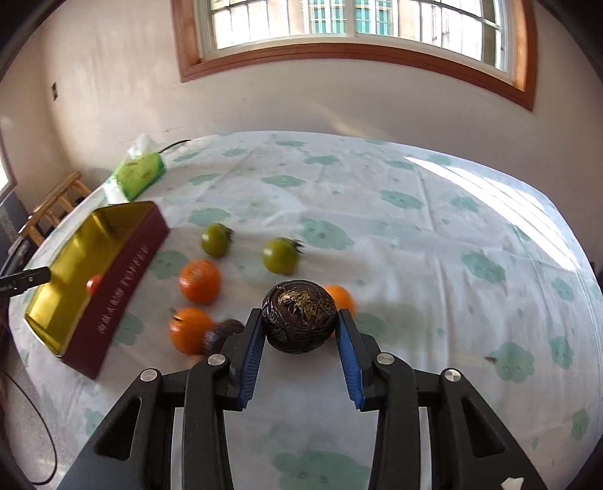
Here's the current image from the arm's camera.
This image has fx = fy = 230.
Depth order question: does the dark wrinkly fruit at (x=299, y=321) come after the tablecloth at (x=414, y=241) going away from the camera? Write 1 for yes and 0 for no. 0
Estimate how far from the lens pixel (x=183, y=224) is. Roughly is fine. 300 mm
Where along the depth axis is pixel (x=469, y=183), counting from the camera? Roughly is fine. 353 mm
